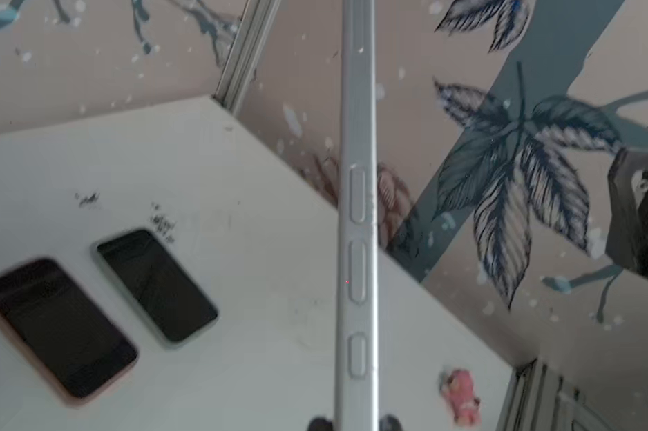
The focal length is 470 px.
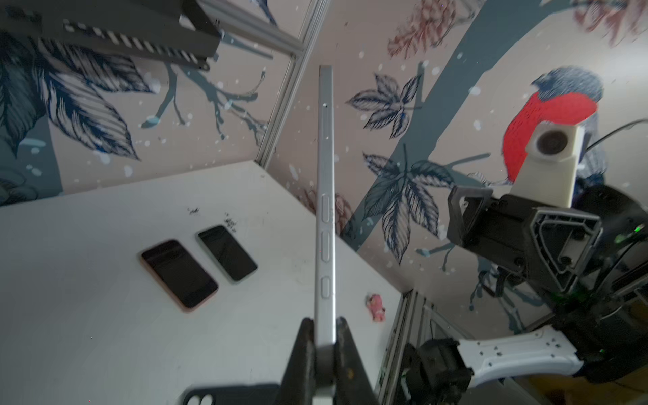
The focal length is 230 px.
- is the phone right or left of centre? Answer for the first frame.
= left
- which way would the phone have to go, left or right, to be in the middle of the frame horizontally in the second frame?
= right
